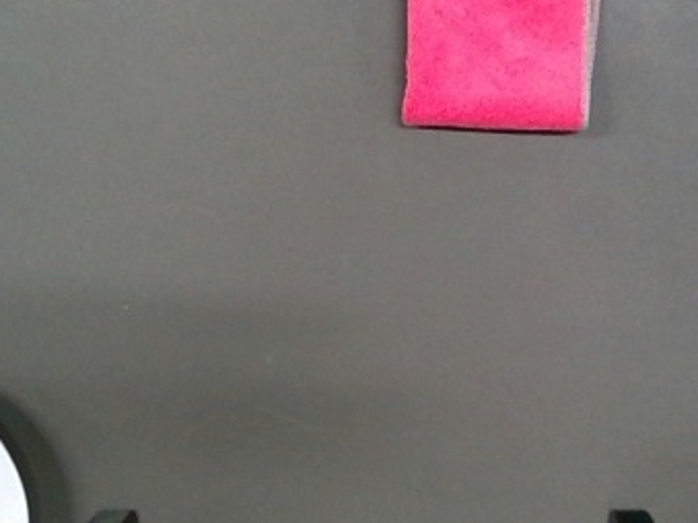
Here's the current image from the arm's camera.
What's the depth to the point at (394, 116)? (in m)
0.538 m
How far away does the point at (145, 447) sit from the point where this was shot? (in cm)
61.3 cm
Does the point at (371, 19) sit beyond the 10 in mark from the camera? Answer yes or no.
Yes
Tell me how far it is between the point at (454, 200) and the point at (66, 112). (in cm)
27.7 cm
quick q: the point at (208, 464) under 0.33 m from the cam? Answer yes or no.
No
